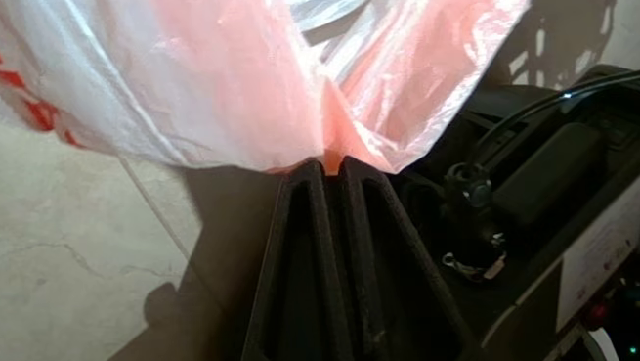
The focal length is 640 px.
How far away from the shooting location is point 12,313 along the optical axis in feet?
1.443

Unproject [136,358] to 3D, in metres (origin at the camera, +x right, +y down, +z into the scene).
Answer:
(-0.160, 0.155, 0.536)

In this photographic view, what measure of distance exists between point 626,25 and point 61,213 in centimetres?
72.5

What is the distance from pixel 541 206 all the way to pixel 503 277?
0.049 metres

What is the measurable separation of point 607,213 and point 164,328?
0.360 metres

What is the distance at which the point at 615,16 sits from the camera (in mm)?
804

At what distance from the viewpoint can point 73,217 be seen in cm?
43.9

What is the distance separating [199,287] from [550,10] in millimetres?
481

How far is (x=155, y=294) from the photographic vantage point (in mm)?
520

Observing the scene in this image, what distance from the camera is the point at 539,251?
38.1cm

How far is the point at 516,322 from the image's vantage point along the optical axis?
375mm

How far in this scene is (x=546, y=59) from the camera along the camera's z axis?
755 mm

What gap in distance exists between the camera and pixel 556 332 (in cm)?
42.8

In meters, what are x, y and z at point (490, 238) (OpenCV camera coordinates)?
(0.099, 0.034, 0.378)

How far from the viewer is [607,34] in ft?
2.659

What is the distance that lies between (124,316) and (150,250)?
0.061 meters

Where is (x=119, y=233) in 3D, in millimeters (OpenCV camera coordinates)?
(-152, 40, 471)

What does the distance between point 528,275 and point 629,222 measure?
0.332ft
